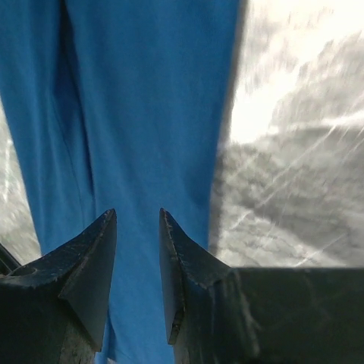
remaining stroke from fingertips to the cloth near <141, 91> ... 6.4 cm
